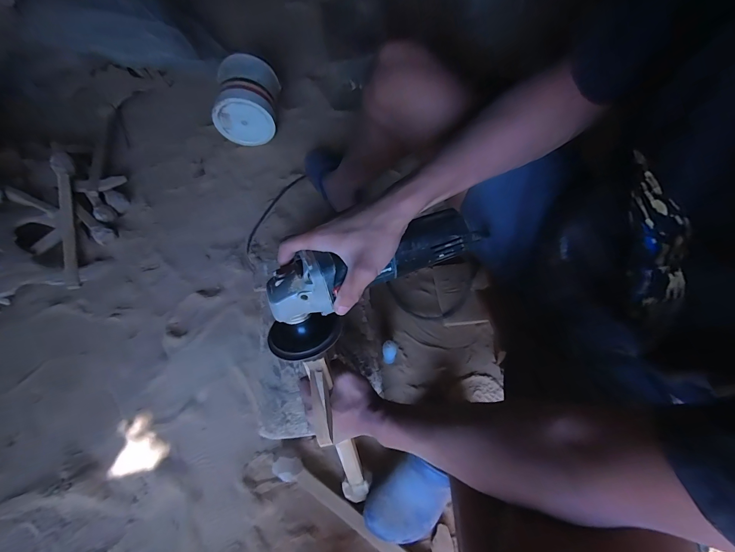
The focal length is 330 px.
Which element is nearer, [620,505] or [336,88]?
[620,505]

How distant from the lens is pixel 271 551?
23.31 inches

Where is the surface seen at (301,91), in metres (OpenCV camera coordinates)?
(-0.234, -0.653, 1.159)

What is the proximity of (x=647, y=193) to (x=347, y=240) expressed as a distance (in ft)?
0.826

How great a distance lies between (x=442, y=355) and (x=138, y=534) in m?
0.681

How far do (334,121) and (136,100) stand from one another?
2.186 ft

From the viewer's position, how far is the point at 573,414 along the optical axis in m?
0.254

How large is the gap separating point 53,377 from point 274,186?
0.722 m

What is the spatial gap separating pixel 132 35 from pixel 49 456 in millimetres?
1147

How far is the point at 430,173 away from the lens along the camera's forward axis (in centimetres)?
33.2

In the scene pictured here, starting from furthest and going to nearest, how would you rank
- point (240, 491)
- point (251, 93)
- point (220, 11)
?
1. point (220, 11)
2. point (251, 93)
3. point (240, 491)

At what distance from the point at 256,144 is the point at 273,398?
0.839 metres

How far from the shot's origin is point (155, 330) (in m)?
0.798

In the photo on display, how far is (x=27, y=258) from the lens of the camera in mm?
816

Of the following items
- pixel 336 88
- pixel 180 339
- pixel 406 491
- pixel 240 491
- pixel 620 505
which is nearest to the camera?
pixel 620 505

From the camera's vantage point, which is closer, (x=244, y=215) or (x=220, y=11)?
(x=244, y=215)

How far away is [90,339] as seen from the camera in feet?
2.641

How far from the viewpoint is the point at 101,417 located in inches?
28.03

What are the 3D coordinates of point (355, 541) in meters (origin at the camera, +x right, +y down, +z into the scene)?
(-0.023, 0.479, 0.593)

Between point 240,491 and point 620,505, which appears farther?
point 240,491

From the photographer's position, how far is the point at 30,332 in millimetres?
809

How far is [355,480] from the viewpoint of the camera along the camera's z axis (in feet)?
1.858

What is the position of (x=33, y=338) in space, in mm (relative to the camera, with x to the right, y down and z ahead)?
(-820, 153, 802)
